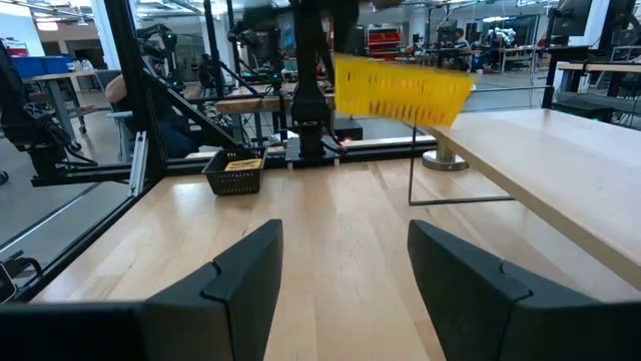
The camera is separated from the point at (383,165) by 72.3 cm.
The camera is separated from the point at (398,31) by 474.2 cm.
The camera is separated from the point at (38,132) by 70.7 cm.
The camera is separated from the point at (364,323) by 31.2 cm.
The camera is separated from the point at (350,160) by 76.0 cm.
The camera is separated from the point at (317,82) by 68.4 cm.
